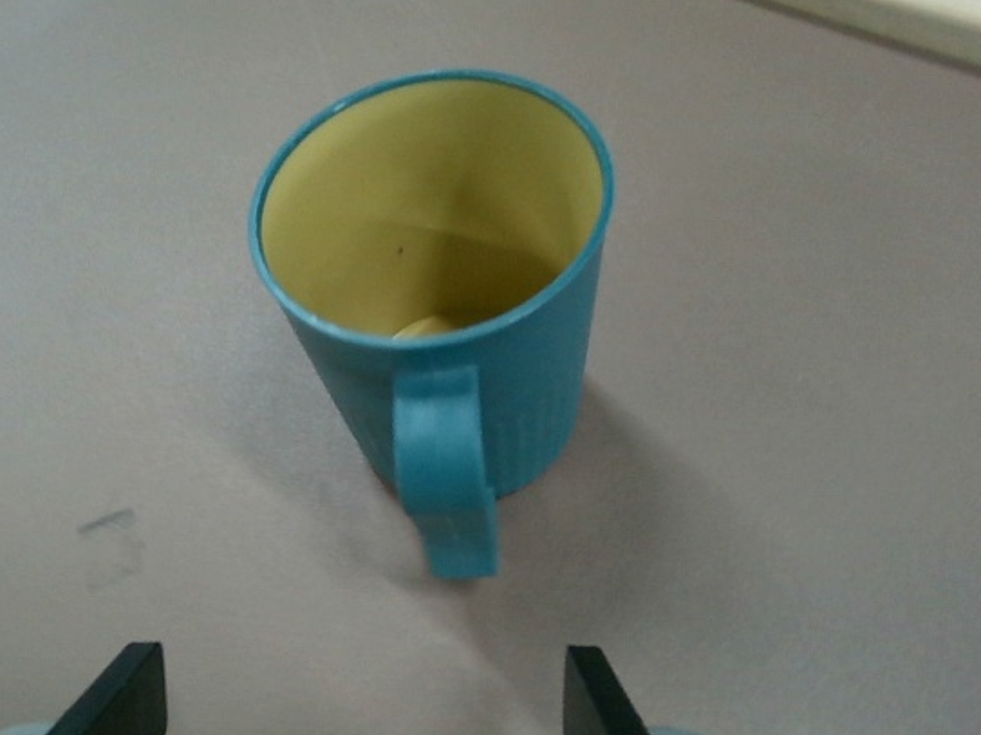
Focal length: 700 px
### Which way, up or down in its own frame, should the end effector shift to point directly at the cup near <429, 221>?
It's up in the gripper's frame.

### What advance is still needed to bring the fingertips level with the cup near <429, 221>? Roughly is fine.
It's 6cm.

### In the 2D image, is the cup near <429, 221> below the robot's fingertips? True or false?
False.

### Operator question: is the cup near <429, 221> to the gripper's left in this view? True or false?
False

